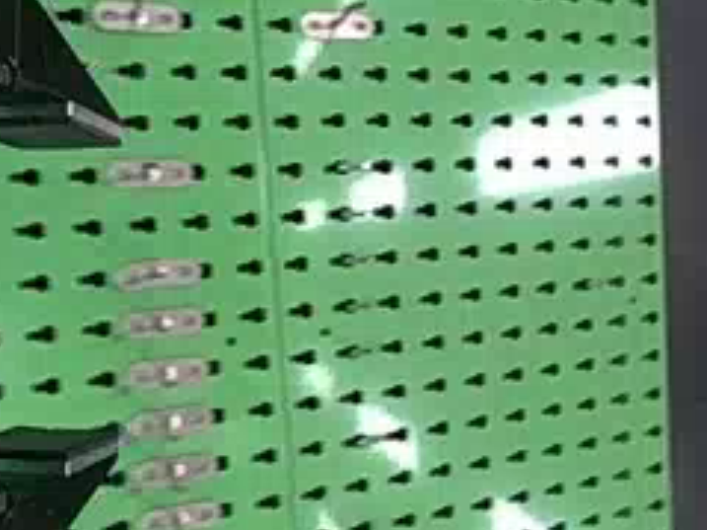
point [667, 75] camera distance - 867mm
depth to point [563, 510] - 768mm
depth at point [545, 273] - 757mm
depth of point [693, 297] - 891mm
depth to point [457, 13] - 723mm
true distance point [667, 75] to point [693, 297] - 316mm
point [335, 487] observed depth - 694mm
